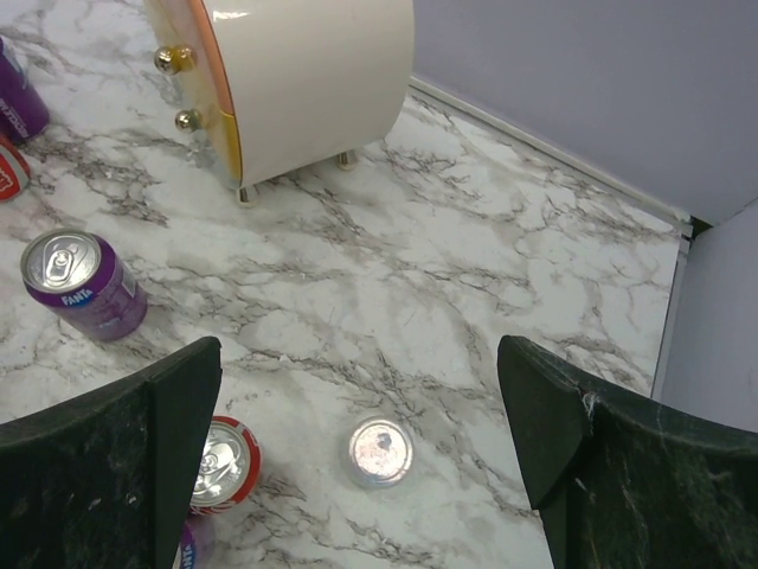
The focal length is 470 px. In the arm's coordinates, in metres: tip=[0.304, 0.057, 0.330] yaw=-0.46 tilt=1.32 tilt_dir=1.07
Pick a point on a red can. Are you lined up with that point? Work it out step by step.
Red can: at (230, 465)
Spot straight below the gripper: (311, 448)
Offset right in the image ≈ -0.059 m
Offset up in the image ≈ -0.023 m
Image right, in the arm's axes = (cos(yaw), sin(yaw)) = (cos(-0.46), sin(-0.46)) = (0.896, -0.444)
Image up, in the arm's axes = (-sin(yaw), cos(yaw)) = (0.444, 0.896)
Move = offset right × image right + offset up × image up = -0.059 × (0.896, -0.444) + (-0.023) × (0.444, 0.896) = (-0.063, 0.006) m
Target = tip + move = (0.304, 0.057) + (-0.063, 0.006) = (0.241, 0.063) m
Distance to move = √((-0.063)² + 0.006²) = 0.063 m
Lined up (within 0.02 m)? 0.063 ≥ 0.02, so no
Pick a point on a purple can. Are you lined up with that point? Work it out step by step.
Purple can: at (75, 273)
Spot straight below the gripper: (311, 448)
Offset right in the image ≈ -0.186 m
Offset up in the image ≈ 0.110 m
Image right, in the arm's axes = (cos(yaw), sin(yaw)) = (cos(-0.46), sin(-0.46)) = (0.896, -0.444)
Image up, in the arm's axes = (-sin(yaw), cos(yaw)) = (0.444, 0.896)
Move = offset right × image right + offset up × image up = -0.186 × (0.896, -0.444) + 0.110 × (0.444, 0.896) = (-0.118, 0.181) m
Target = tip + move = (0.304, 0.057) + (-0.118, 0.181) = (0.186, 0.238) m
Distance to move = √((-0.118)² + 0.181²) = 0.216 m
Lined up (within 0.02 m)? 0.216 ≥ 0.02, so no
